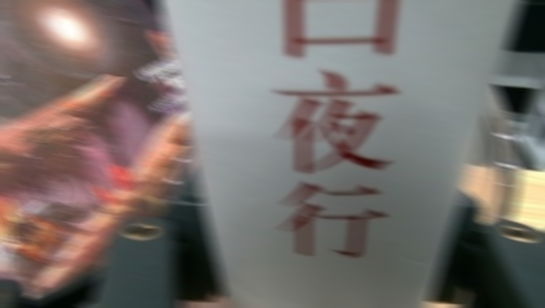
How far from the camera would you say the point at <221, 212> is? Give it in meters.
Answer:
around 0.063 meters
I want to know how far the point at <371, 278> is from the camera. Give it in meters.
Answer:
around 0.063 meters
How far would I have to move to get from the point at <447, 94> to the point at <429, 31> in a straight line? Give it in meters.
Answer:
around 0.009 meters
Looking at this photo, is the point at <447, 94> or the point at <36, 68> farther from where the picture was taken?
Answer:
the point at <36, 68>
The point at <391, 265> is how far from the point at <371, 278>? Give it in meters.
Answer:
around 0.004 meters
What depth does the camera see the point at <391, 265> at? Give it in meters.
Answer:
around 0.062 meters
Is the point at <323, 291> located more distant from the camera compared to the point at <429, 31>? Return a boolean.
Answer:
true
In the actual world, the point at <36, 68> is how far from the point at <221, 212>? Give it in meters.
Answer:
around 0.126 meters
